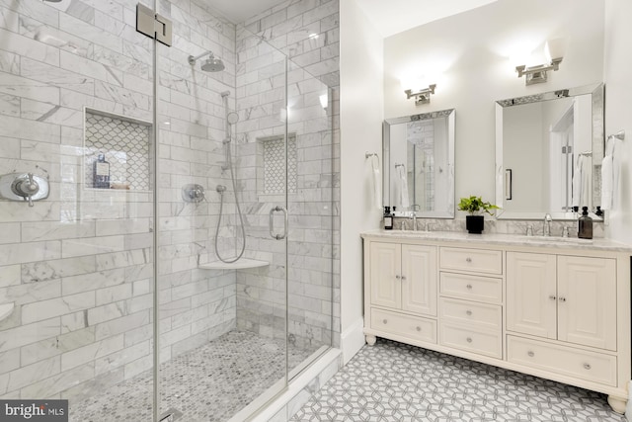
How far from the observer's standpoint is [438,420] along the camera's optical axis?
165 centimetres

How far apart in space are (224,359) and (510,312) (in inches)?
71.9

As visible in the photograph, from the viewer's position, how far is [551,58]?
7.29ft

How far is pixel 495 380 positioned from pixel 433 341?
0.43 meters

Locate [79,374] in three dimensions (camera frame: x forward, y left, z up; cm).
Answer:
(133, 105, -72)

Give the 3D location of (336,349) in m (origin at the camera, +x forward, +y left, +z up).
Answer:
(2.21, -0.15, -1.02)

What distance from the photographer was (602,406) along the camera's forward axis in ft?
5.73

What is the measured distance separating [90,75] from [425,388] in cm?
254

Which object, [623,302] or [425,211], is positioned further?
[425,211]

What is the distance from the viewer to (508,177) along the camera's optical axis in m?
2.40

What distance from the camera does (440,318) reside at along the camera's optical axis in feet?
7.18

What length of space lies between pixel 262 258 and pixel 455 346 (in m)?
1.51

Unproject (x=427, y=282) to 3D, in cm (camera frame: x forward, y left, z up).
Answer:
(224, -83, -53)

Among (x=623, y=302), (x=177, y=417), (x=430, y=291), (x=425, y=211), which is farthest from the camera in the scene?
(x=425, y=211)

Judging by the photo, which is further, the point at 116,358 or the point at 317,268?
the point at 317,268

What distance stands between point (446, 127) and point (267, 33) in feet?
5.99

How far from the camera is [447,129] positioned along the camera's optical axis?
104 inches

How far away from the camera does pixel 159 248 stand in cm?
140

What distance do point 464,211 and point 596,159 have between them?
93 centimetres

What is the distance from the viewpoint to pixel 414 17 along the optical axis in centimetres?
266

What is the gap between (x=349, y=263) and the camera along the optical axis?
236cm

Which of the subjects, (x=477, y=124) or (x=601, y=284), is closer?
(x=601, y=284)

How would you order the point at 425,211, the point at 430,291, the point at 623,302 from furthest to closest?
1. the point at 425,211
2. the point at 430,291
3. the point at 623,302
